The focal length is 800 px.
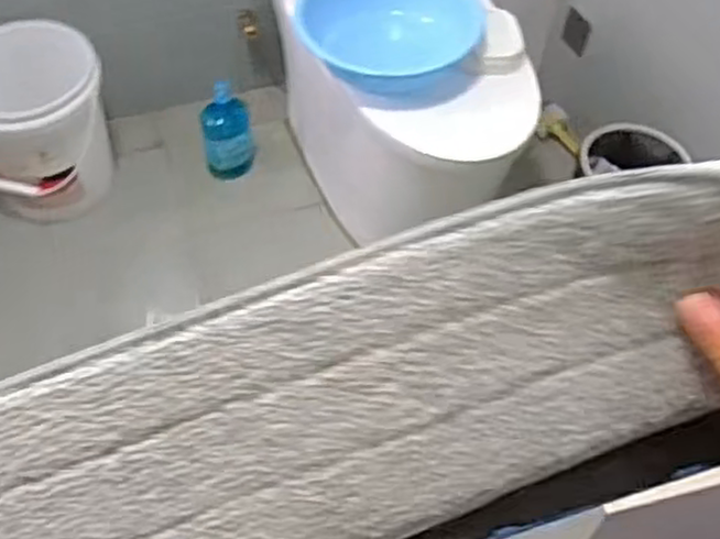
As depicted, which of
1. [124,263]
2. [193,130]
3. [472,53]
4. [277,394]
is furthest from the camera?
[193,130]

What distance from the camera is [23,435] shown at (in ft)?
0.974

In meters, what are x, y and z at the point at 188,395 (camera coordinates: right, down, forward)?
(-0.065, 0.047, 0.305)

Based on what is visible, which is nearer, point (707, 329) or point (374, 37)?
point (707, 329)

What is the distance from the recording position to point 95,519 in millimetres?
299

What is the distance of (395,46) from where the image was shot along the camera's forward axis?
139.2 cm

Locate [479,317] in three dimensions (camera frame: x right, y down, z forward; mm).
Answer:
(46, 18, 317)

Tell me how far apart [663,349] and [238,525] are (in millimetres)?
177

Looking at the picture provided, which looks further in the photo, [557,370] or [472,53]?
[472,53]

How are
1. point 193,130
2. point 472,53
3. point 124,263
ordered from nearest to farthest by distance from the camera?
point 472,53 < point 124,263 < point 193,130

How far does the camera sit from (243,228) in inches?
61.82

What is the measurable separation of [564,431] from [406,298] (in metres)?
0.081

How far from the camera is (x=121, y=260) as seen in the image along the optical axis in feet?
4.995

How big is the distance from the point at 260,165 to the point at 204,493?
1.439 meters

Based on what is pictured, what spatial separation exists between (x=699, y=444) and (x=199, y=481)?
0.197 metres

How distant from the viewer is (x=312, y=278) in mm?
313

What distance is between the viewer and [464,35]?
138.6 centimetres

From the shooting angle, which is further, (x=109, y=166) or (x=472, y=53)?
(x=109, y=166)

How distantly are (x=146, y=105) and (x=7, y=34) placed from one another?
0.344 metres

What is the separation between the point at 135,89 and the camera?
164.5cm

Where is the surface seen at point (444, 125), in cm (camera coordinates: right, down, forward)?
(14.1, -24.3, 134.5)

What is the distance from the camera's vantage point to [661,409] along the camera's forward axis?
330mm

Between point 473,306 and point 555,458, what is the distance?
6.8 cm
